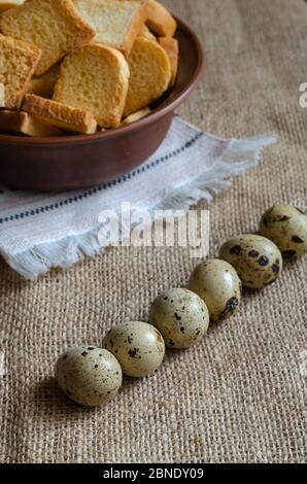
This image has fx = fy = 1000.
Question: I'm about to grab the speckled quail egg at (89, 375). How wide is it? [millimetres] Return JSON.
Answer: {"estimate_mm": 26}

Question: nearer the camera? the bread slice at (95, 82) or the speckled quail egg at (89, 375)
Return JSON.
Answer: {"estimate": "speckled quail egg"}

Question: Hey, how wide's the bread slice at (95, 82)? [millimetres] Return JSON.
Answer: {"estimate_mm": 46}

